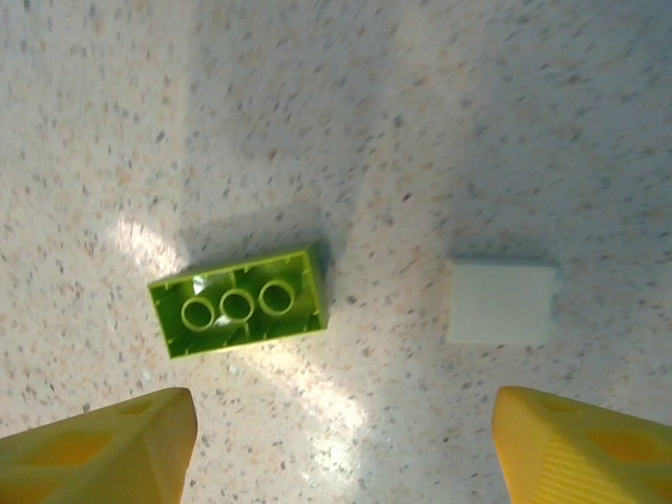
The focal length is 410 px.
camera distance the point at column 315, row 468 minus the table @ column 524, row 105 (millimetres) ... 33
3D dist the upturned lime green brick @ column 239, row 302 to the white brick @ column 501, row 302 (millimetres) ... 100
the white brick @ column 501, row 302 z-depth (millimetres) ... 155
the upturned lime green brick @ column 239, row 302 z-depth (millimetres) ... 161
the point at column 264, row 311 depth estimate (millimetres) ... 168
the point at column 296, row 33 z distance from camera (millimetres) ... 158
